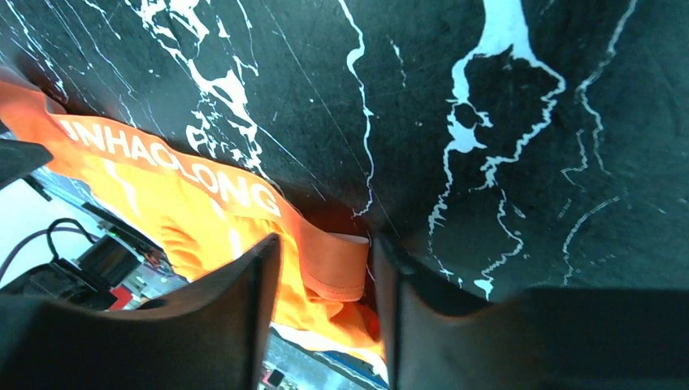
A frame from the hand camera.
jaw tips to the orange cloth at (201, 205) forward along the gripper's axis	6 centimeters
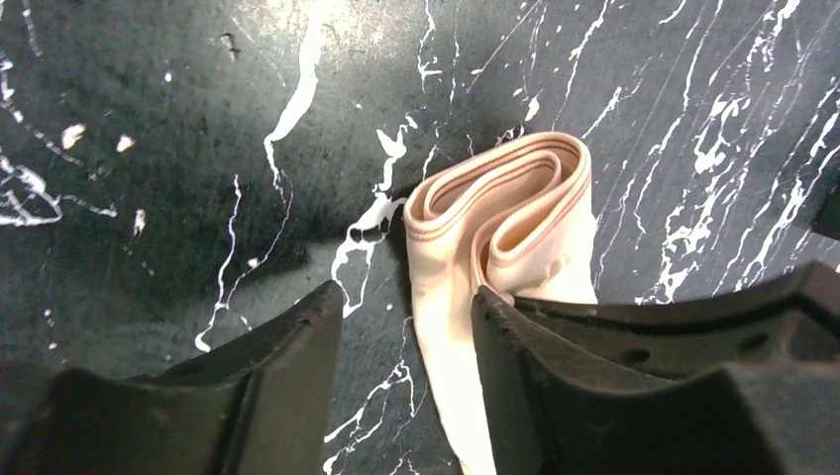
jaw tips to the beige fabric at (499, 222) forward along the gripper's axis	3 centimeters
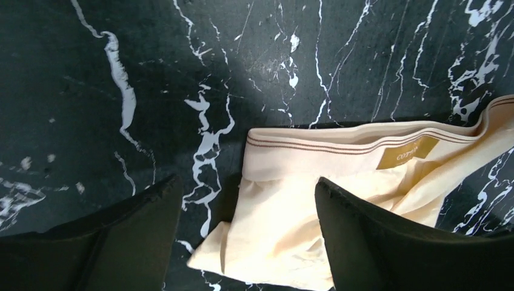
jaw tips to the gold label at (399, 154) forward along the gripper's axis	4 centimeters
